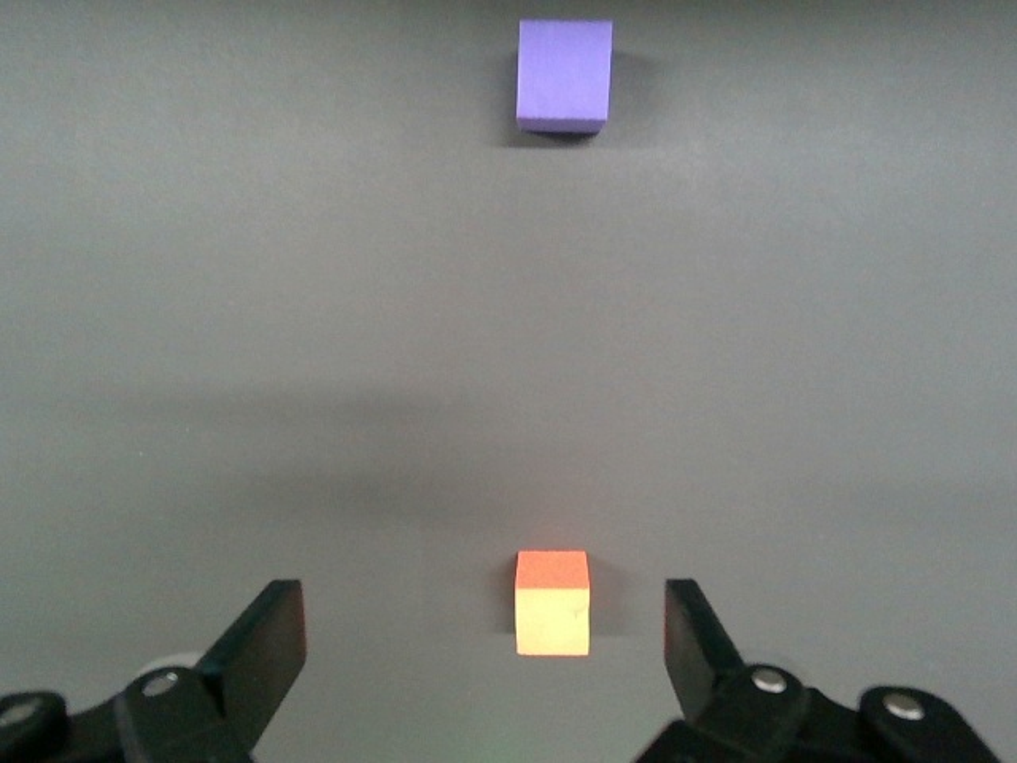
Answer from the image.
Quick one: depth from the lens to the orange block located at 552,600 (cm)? 49.6
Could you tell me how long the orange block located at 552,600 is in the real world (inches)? 3.4
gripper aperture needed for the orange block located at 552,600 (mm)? 62
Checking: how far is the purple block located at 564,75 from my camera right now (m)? 0.403
